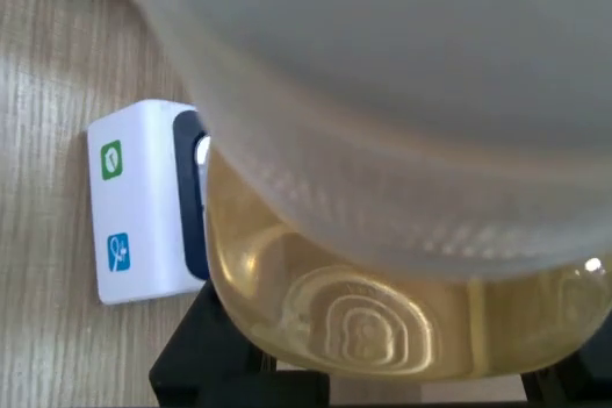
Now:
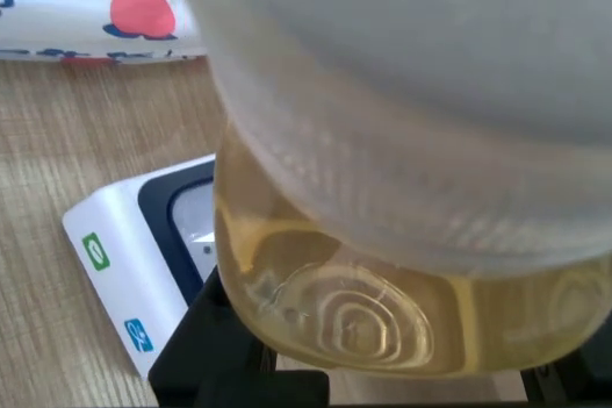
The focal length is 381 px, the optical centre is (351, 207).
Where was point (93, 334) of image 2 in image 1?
[70, 241]
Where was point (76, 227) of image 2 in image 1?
[100, 134]
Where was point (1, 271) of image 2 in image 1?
[15, 147]
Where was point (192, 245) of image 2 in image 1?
[204, 182]
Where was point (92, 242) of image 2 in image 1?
[112, 150]
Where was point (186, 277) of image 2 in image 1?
[190, 206]
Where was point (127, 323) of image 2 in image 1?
[111, 238]
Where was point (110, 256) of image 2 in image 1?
[126, 166]
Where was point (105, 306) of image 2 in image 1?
[94, 217]
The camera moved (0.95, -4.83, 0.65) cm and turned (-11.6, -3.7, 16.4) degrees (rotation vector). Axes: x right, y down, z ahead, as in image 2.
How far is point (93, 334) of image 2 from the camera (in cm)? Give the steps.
Match in image 1: (70, 241)
Lens distortion: small
Corrected for the turn = (70, 241) rotated by (11.6, 3.7, -16.4) degrees = (119, 235)
Disparity in y = 235 - 334 = -99 px
Pixels from centre = 235 - 207 = 28 px
Depth = (focal length * move down - pixels from centre * move ahead) / disparity = (381 * (-4.83) - 28 * 0.65) / (-99) = (-1840.23 - 18.2) / (-99) = -1858.43 / (-99) = 18.8 cm
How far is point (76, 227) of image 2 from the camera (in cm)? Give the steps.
Match in image 1: (100, 134)
Lens distortion: small
Corrected for the turn = (100, 134) rotated by (11.6, 3.7, -16.4) degrees = (103, 128)
Disparity in y = 128 - 227 = -99 px
Pixels from centre = 128 - 207 = -79 px
Depth = (focal length * move down - pixels from centre * move ahead) / disparity = (381 * (-4.83) - (-79) * 0.65) / (-99) = (-1840.23 - (-51.35)) / (-99) = -1788.88 / (-99) = 18.1 cm
